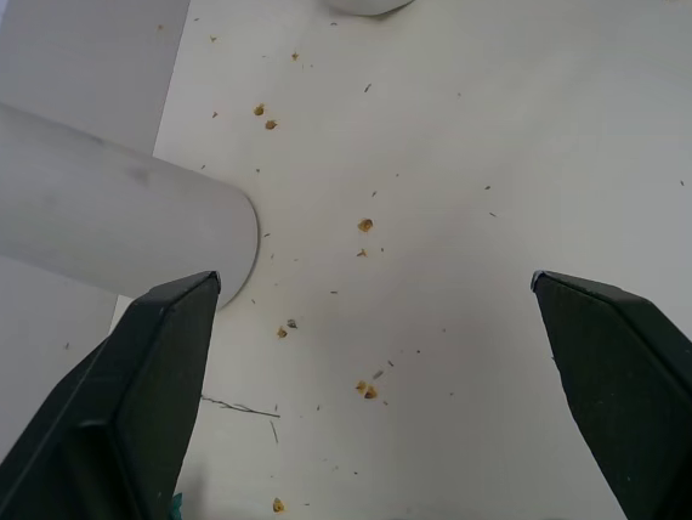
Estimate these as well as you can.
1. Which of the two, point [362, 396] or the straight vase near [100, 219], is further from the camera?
point [362, 396]
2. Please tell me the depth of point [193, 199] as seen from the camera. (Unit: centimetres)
roughly 23.1 cm
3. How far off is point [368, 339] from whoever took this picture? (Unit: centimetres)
roughly 22.8 cm
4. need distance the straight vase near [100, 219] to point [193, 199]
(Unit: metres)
roughly 0.049 m
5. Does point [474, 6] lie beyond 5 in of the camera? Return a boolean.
true
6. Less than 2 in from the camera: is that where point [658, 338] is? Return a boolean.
false
